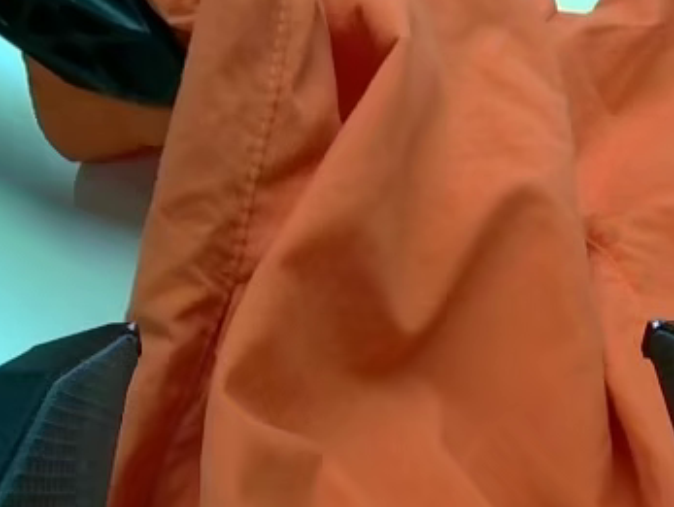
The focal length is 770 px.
Query: Could you figure out which of the surface at column 638, row 111 and the surface at column 315, row 358 is farther away? Answer in JSON.
Result: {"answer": "surface at column 638, row 111"}
Query: Estimate depth: the surface at column 45, row 403. Answer in mm. Answer in JSON.
Result: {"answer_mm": 71}
Query: Report the depth value at the surface at column 232, row 317. Answer in mm. Answer in JSON.
Result: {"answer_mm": 132}
Query: Please estimate how far the surface at column 492, row 164 lies from the surface at column 315, row 358. Answer in mm. Answer in JSON.
Result: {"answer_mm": 65}
Query: How far back from the lens is the surface at column 535, row 10? Answer in mm. Answer in JSON.
Result: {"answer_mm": 217}
Query: What's the spatial distance between the surface at column 232, row 317 and the surface at column 535, row 10? Answer in mm. Answer in JSON.
Result: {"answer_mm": 137}
Query: What is the depth value of the surface at column 492, row 164? Answer in mm. Answer in JSON.
Result: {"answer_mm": 174}
Query: How far is the surface at column 107, row 197 from where the picture was taken? Answer in mm. Answer in JSON.
Result: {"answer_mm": 198}
